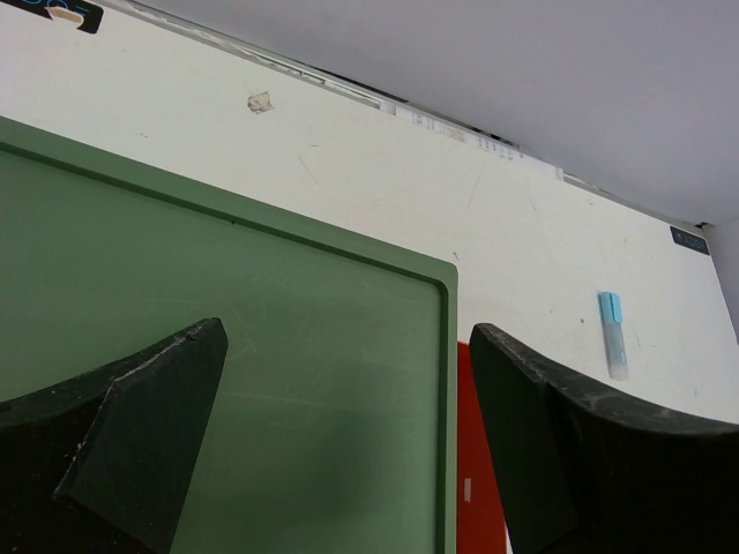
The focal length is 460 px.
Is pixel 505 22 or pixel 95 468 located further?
pixel 505 22

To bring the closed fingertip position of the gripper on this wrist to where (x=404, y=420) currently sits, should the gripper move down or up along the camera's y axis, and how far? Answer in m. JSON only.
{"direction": "down", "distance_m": 0.037}

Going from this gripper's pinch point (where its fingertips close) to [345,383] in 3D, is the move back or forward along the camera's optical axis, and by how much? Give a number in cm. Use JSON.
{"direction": "forward", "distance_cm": 2.0}

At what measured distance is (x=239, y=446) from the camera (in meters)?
0.145

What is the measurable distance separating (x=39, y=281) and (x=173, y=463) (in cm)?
7.1

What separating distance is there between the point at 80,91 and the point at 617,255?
694 mm

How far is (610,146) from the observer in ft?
2.158

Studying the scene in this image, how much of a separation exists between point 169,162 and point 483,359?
358mm

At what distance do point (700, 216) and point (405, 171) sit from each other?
2.125 ft

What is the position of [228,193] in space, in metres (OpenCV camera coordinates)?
(-0.048, -0.032, 0.165)

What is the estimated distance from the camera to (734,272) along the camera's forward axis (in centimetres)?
82.3

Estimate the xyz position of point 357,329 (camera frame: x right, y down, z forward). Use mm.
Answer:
(-1, 19, 178)

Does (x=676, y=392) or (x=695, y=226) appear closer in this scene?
(x=676, y=392)

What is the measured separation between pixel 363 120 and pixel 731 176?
2.048ft

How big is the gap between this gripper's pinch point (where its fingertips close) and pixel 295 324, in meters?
0.026

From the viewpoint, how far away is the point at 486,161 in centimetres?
60.3

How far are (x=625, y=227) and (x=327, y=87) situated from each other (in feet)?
1.659

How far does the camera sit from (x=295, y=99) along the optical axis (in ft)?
1.596

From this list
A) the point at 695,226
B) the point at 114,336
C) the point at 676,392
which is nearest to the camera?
the point at 114,336

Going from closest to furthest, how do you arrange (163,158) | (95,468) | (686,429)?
(686,429), (95,468), (163,158)

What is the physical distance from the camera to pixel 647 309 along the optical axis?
0.657 metres

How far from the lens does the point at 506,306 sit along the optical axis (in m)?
0.528

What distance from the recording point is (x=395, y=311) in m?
0.189

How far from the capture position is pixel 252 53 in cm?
49.2

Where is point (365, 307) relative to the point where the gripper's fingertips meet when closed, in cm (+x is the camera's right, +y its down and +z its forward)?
(0.7, -0.6, 3.4)

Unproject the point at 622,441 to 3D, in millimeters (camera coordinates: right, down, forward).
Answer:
(36, 22, 61)

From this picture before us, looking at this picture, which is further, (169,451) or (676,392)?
(676,392)
